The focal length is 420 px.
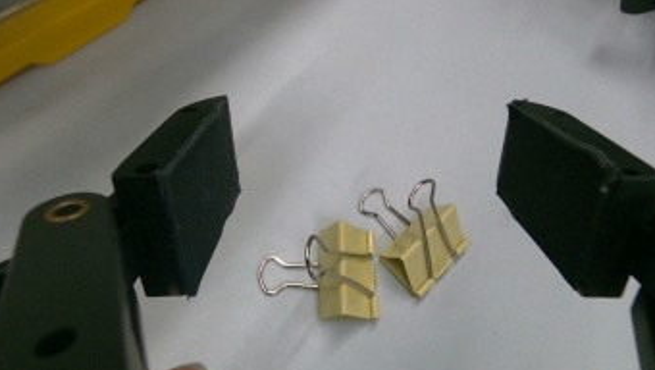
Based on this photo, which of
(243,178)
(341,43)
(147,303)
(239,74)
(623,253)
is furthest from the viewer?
(341,43)

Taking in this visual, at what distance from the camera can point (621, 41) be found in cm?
31.6

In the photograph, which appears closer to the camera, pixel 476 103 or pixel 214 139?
pixel 214 139

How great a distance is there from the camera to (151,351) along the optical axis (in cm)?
17.8

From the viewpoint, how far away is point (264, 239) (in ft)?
0.67

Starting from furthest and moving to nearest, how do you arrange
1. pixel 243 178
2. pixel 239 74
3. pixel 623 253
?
1. pixel 239 74
2. pixel 243 178
3. pixel 623 253

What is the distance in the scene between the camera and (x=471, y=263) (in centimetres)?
21.9

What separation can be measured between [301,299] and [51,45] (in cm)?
18.0

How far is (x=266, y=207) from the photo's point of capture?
21.2cm

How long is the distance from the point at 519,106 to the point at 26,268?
0.349ft

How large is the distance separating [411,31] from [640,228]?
9.15 inches

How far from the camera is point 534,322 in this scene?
211 millimetres

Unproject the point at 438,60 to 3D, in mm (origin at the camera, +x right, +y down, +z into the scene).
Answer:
(74, -83, 273)

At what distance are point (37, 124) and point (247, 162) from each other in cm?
10.4

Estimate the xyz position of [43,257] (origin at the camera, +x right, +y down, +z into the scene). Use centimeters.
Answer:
(-4.4, 1.1, 6.6)

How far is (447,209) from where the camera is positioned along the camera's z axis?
8.07 inches

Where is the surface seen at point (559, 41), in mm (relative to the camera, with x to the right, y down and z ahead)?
(175, -108, 303)

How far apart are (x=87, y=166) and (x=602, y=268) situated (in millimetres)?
212

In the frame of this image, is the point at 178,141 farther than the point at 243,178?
No

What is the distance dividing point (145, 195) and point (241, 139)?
0.15 m

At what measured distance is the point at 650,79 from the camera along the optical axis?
30.4cm

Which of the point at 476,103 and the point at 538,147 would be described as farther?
the point at 476,103

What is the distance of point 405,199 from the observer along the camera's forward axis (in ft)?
0.75
